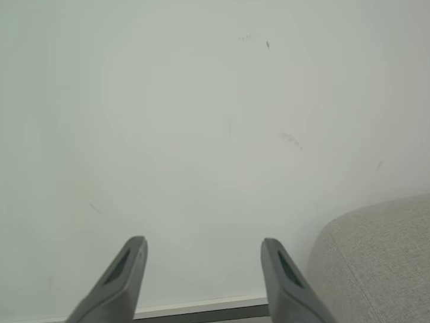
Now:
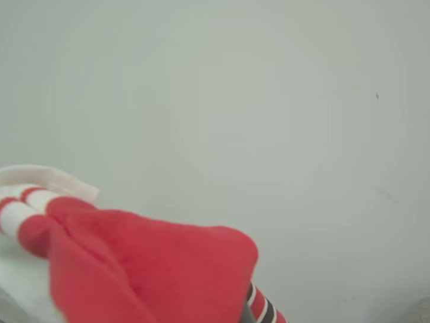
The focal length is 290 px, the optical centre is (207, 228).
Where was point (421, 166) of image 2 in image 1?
[275, 112]
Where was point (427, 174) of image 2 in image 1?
[281, 118]
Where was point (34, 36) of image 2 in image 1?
out of view
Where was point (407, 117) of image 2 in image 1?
[259, 69]
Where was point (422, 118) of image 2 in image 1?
[271, 69]
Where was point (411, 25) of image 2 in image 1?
out of view
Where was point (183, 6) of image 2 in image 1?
out of view
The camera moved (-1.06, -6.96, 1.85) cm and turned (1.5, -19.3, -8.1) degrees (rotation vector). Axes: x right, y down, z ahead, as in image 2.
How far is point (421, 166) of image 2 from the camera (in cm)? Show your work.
Same point in image 1: (275, 112)
Lens distortion: too large to triangulate
Depth ~ 42.7 cm
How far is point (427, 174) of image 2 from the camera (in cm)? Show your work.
Same point in image 1: (281, 118)
Lens distortion: too large to triangulate
Depth ~ 42.7 cm
